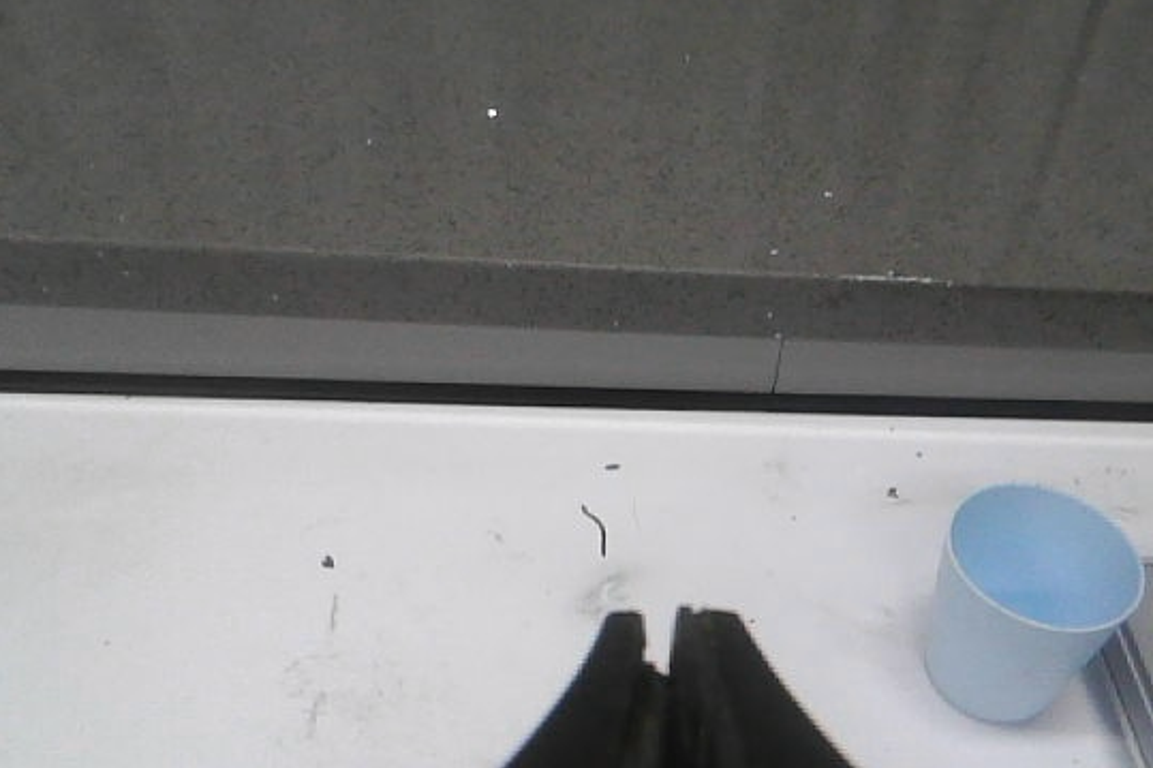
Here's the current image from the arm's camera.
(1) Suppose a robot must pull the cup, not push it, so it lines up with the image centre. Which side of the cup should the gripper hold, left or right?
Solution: left
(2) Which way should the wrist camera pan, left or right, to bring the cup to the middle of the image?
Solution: right
